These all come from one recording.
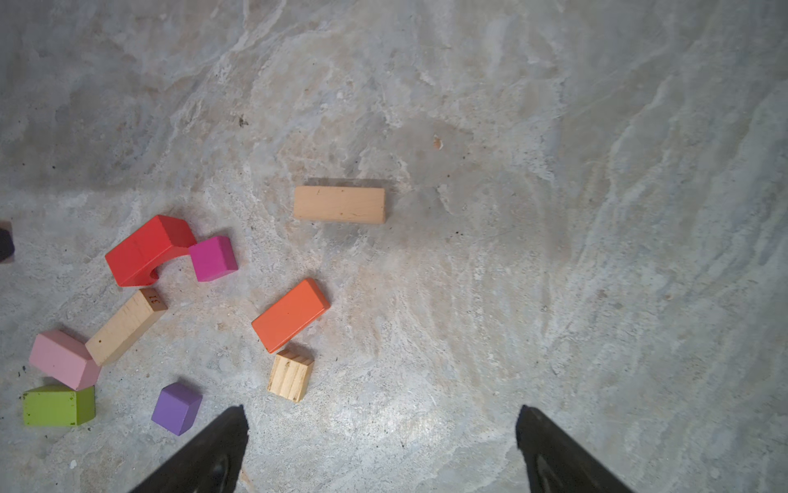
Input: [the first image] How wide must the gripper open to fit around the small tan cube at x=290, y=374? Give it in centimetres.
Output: 3.1 centimeters
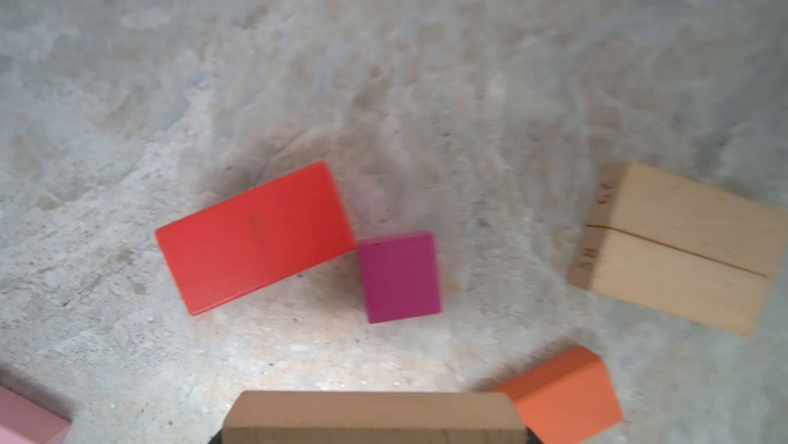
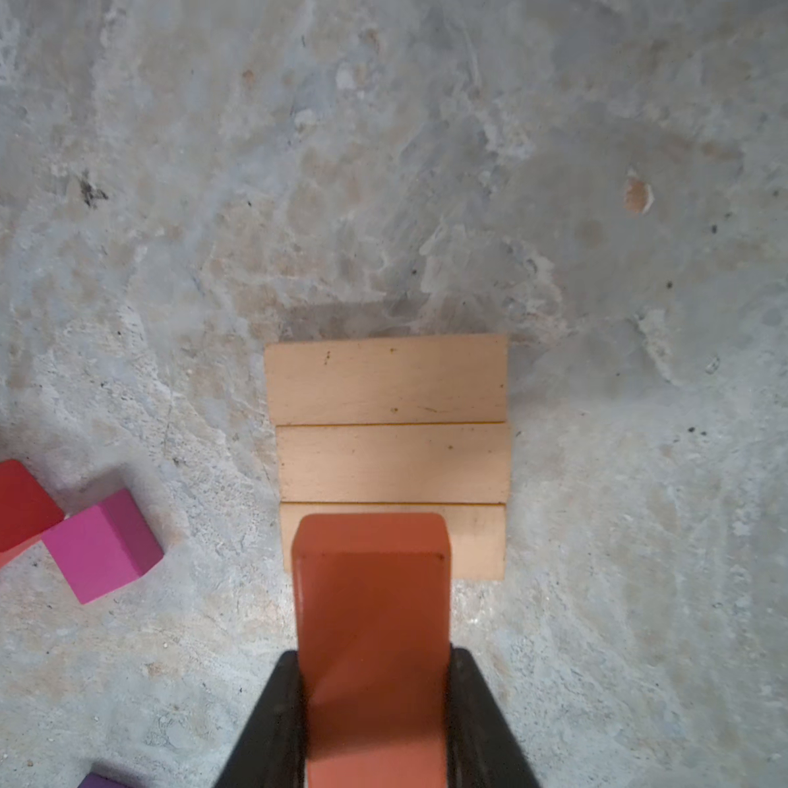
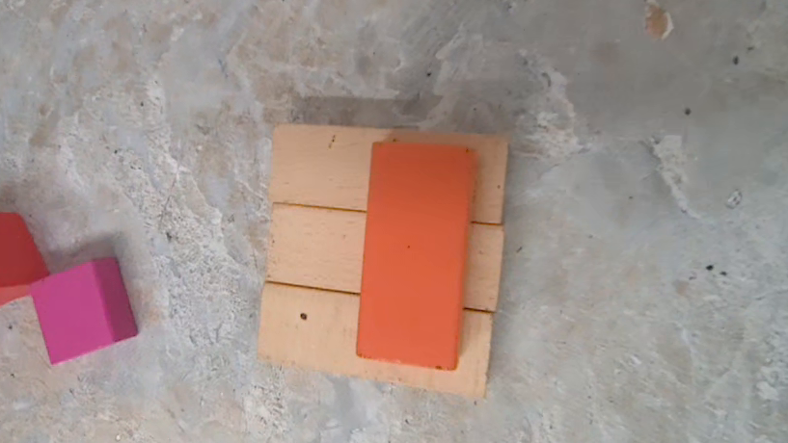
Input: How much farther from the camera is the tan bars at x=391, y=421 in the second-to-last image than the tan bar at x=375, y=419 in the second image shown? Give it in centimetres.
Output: 5.6 centimeters
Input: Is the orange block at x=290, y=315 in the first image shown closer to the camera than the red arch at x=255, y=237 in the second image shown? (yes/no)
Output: no
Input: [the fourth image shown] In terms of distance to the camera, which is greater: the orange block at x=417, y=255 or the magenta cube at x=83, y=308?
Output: the magenta cube
